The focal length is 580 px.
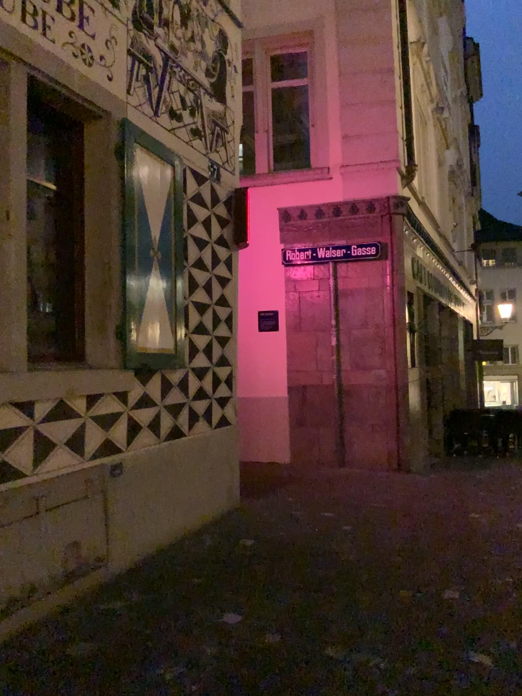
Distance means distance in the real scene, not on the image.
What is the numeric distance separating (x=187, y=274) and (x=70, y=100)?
4.85ft

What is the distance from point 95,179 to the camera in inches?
144

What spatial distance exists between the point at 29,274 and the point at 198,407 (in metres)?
1.94

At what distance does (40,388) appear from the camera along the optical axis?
299 centimetres

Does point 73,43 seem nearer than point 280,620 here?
No

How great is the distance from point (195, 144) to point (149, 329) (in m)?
1.68

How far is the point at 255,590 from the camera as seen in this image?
3273mm

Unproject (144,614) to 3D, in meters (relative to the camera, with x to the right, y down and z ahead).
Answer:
(-0.60, 1.41, 2.96)

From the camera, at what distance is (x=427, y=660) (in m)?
2.54

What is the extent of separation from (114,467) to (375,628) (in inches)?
70.2

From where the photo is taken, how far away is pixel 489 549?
12.9 feet

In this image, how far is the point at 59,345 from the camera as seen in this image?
3814mm

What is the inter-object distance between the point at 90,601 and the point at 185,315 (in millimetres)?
2066

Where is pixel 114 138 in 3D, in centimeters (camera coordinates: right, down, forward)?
(-93, -129, 369)

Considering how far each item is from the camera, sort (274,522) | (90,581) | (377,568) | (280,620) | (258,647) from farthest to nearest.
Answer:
(274,522) > (377,568) > (90,581) > (280,620) > (258,647)

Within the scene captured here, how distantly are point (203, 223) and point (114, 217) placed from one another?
3.77ft

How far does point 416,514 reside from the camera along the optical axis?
4.82 m

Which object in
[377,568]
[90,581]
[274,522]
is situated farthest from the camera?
[274,522]

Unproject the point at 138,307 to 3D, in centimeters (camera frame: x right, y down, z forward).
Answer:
(-81, -22, 383)

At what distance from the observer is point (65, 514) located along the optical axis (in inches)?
125

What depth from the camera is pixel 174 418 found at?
4270 millimetres

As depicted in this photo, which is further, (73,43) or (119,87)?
(119,87)

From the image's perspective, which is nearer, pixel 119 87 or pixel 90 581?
pixel 90 581
